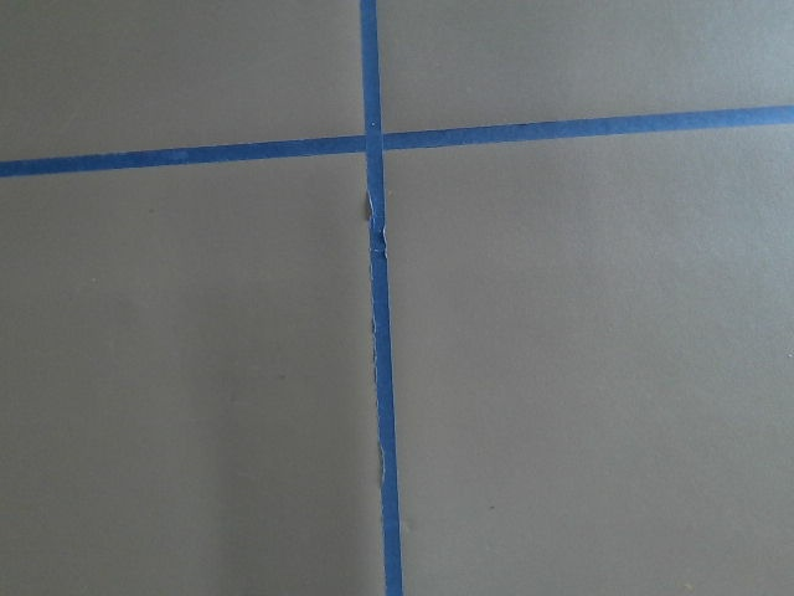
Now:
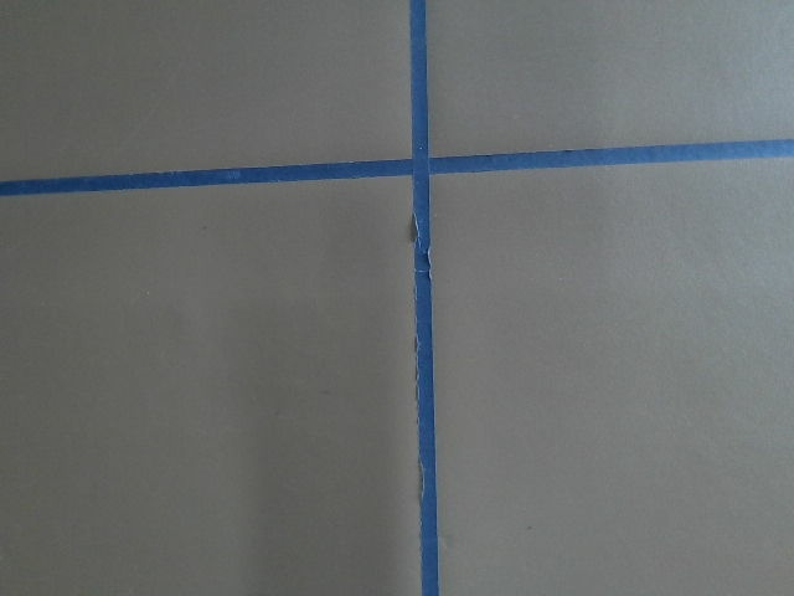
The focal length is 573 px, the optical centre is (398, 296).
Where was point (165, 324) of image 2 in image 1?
[113, 312]
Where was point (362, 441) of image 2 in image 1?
[321, 426]
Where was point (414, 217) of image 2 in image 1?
[369, 196]
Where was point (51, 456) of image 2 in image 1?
out of view
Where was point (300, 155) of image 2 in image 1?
[249, 133]
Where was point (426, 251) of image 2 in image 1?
[381, 230]
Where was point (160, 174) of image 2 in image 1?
[103, 156]
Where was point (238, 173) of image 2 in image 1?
[185, 153]
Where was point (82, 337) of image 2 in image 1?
[26, 327]
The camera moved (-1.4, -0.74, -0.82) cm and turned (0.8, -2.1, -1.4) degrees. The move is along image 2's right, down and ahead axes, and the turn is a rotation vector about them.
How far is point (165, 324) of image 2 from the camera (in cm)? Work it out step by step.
Match in image 1: (113, 312)
Lens distortion: small
With the camera's turn undone = (113, 312) rotated by (-0.8, 2.1, 1.4) degrees = (138, 313)
Shift in x = 138 − 165 = -27 px
Pixels from centre = 138 − 398 = -260 px
Depth = (focal length × move right − pixels from centre × move ahead) / shift = (573 × (-1.4) − (-260) × (-0.82)) / (-27) = (-802.2 − 213.2) / (-27) = -1015.4 / (-27) = 37.6 cm
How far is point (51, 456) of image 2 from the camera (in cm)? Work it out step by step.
Match in image 1: out of view, so can't triangulate
Depth by eye ≈ 37.5 cm
